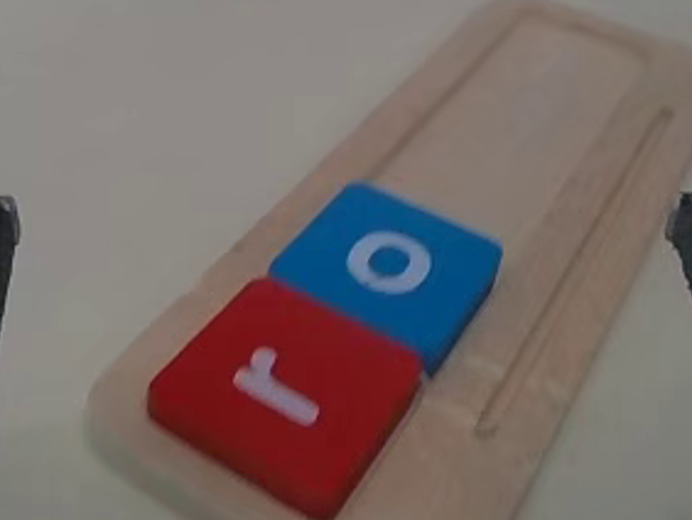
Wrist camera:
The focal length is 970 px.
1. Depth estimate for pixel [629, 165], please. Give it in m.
The depth is 0.20 metres.
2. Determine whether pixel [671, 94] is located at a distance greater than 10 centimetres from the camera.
Yes
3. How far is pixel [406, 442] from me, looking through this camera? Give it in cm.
Roughly 15 centimetres.
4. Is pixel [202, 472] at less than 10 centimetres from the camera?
No
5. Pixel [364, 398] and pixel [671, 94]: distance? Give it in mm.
About 121 millimetres, straight-line.
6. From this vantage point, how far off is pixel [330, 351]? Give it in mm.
Roughly 151 millimetres.
